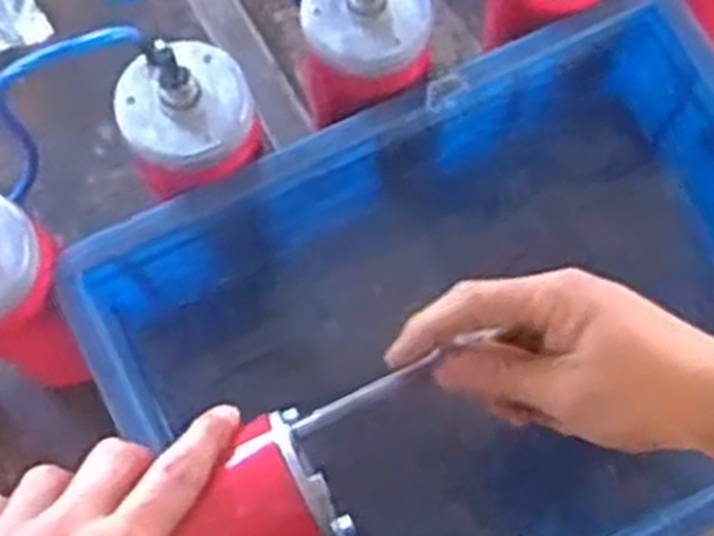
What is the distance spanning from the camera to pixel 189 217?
24.34 inches

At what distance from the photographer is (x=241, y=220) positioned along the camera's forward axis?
0.638 m

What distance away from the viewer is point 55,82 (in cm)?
78.4

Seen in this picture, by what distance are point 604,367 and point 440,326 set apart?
7.7 centimetres

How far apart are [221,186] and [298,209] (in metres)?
0.052

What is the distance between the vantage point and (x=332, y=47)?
612mm

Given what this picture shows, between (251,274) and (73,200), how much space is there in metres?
0.188

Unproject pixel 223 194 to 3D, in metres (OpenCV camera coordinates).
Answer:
(-0.075, -0.041, 0.620)

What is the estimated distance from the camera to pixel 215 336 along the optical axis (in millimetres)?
631

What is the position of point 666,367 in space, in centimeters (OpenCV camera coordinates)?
(13.5, 4.3, 45.5)

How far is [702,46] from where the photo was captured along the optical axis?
62.5 cm

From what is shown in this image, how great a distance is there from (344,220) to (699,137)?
225mm

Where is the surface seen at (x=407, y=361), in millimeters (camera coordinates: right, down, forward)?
(24, 43, 492)

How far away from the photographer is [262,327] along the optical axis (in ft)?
2.101

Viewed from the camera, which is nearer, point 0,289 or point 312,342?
point 0,289

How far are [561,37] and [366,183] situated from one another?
146mm

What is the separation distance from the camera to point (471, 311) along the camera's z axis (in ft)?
1.588

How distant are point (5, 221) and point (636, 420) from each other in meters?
0.342

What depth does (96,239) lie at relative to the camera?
0.607m
